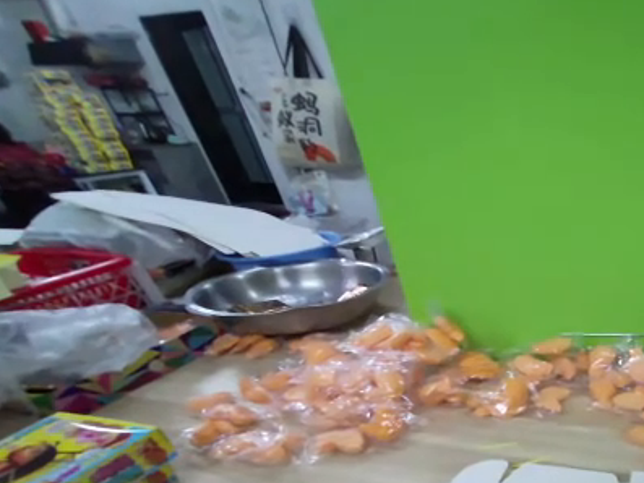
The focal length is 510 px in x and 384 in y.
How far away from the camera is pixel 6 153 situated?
3.855 meters

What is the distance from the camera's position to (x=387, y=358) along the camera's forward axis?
67.6 cm

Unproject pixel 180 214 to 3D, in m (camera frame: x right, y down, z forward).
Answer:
(-0.274, -0.053, 1.387)

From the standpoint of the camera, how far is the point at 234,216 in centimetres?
138.6

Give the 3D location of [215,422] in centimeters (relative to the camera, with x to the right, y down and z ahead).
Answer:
(-14.7, 31.2, 72.8)

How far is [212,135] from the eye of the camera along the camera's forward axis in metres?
7.275

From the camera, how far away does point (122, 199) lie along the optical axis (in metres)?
1.441

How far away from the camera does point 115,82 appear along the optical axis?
599.6 cm

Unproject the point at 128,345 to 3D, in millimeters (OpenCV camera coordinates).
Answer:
(-283, 220, 937)

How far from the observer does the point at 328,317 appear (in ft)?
3.176

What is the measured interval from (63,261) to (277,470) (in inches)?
34.06

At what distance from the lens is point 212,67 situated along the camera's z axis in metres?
5.970

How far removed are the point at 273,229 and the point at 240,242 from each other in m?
0.131

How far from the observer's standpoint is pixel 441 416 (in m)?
0.632
